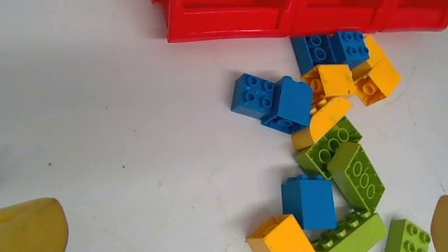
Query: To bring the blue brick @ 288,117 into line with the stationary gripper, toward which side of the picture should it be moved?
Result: left
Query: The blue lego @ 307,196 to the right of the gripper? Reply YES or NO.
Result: YES
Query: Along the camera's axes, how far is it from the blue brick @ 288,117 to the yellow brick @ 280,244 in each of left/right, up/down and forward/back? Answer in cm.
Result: 1 left; 9 down; 4 back
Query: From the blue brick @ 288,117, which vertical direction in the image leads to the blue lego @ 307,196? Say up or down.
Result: down
